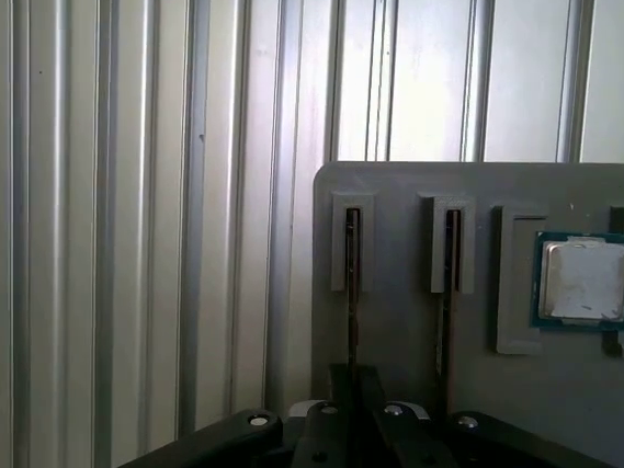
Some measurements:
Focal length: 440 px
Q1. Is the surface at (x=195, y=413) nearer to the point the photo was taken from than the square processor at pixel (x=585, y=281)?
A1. No

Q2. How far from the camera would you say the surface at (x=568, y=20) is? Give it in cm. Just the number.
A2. 17.5

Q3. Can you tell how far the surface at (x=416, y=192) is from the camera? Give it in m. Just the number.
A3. 0.174

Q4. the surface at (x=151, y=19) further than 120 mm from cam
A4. Yes

